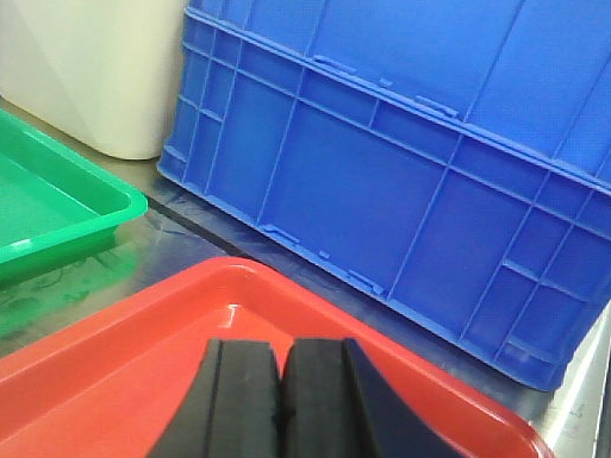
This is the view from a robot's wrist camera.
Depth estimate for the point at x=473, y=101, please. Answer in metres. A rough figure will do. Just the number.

0.43

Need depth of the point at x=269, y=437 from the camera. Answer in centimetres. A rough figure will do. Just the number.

8

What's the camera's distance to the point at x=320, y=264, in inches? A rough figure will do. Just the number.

20

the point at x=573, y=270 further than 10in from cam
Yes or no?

yes

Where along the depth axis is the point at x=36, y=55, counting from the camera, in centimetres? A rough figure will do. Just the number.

59

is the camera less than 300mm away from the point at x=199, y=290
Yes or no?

no

